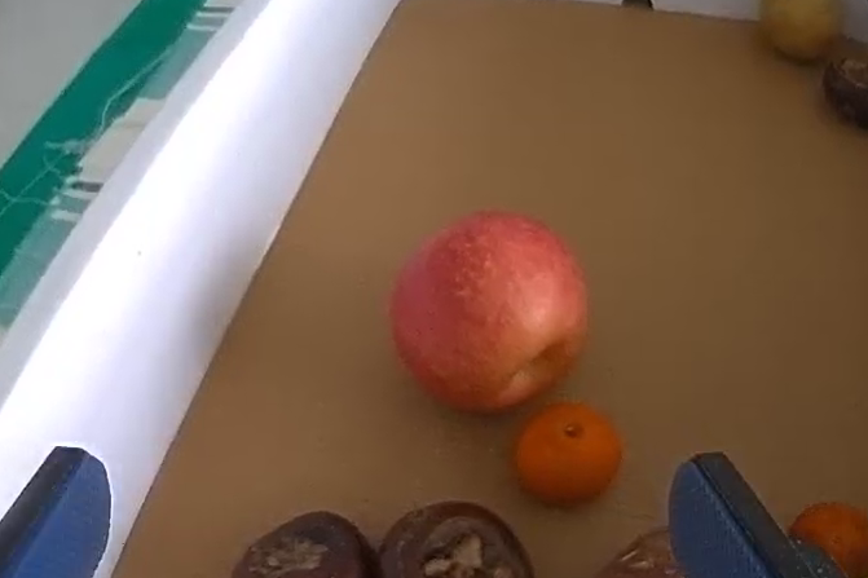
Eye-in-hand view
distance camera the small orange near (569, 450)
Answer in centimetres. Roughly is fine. 24 cm
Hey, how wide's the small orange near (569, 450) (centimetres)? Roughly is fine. 3 cm
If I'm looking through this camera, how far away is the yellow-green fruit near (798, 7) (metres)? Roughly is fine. 0.37 m
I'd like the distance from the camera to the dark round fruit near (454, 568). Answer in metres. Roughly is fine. 0.21 m
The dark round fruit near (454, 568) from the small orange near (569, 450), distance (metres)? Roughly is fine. 0.05 m
